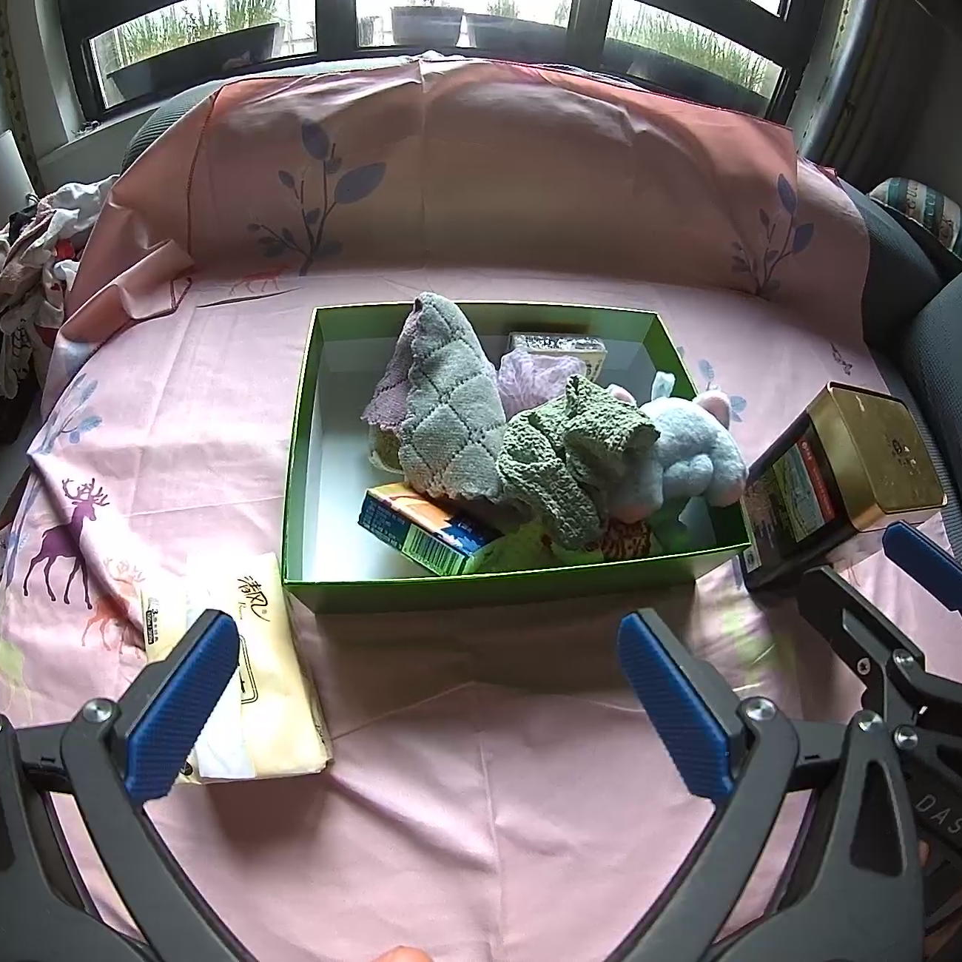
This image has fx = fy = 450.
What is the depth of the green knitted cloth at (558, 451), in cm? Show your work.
Actual span ≈ 6.6 cm
Endpoints: (508, 422), (613, 484)
Apparent span = sqrt((613 - 508)^2 + (484 - 422)^2) = 122 px
Distance from the camera = focal length * actual span / apparent span = 450 * 6.6 / 122 = 24.3 cm
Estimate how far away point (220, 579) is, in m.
0.22
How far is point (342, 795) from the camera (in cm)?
21.8
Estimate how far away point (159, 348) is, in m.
0.38
